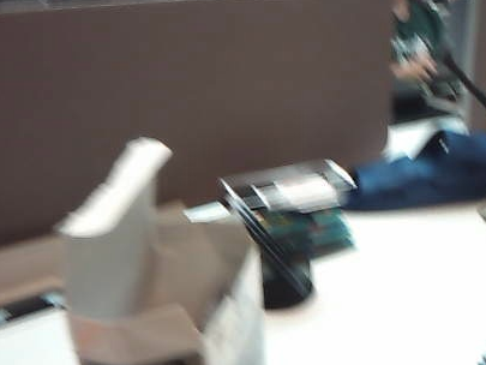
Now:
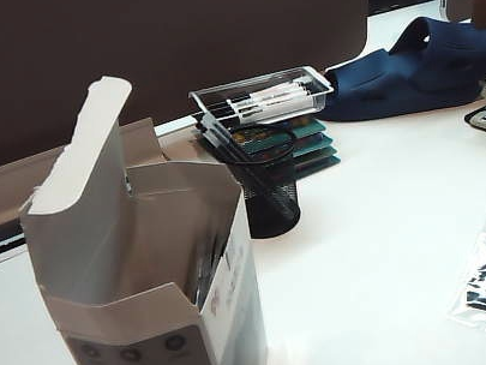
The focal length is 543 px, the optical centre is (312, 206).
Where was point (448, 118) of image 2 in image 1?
[465, 213]
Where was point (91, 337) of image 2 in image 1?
[102, 358]
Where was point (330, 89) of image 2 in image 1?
[353, 185]
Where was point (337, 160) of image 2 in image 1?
[355, 246]
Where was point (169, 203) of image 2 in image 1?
[189, 257]
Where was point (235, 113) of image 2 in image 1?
[260, 197]
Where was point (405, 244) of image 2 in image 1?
[415, 325]
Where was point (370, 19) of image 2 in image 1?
[392, 127]
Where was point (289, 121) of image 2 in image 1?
[311, 210]
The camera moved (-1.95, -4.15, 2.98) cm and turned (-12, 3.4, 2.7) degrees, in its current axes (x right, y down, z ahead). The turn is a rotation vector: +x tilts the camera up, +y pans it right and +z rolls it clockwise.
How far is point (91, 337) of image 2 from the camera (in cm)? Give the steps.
Match in image 1: (102, 358)
Lens distortion: small
Without the rotation = (102, 358) rotated by (12, -3.4, -2.7) degrees = (77, 253)
Disparity in y = 253 − 337 = -84 px
Pixels from centre = 253 − 206 = 47 px
Depth = (focal length × move down − pixels from centre × move ahead) / disparity = (543 × (-4.15) − 47 × 2.98) / (-84) = (-2253.45 − 140.06) / (-84) = -2393.51 / (-84) = 28.5 cm
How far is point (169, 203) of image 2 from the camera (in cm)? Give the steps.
Match in image 1: (189, 257)
Lens distortion: small
Without the rotation = (189, 257) rotated by (12, -3.4, -2.7) degrees = (154, 149)
Disparity in y = 149 − 203 = -54 px
Pixels from centre = 149 − 206 = -57 px
Depth = (focal length × move down − pixels from centre × move ahead) / disparity = (543 × (-4.15) − (-57) × 2.98) / (-54) = (-2253.45 − (-169.86)) / (-54) = -2083.59 / (-54) = 38.6 cm
